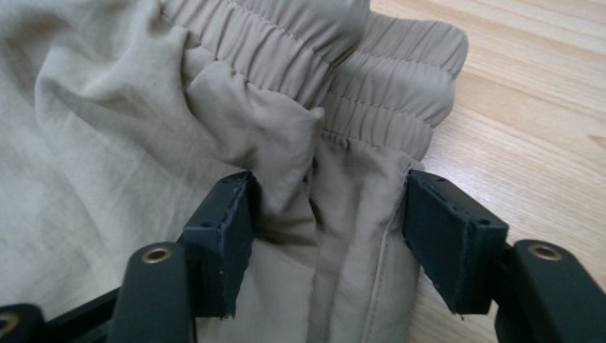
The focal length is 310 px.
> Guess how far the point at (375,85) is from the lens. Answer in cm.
Close to 10.0 cm.
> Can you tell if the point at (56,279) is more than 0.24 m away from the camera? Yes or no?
no
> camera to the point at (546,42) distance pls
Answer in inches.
The camera is 5.7 in from the point at (546,42).
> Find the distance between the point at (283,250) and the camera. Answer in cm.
That's 9.2 cm.
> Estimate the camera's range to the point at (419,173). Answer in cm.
9.1 cm from the camera.
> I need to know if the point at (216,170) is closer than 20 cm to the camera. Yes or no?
yes
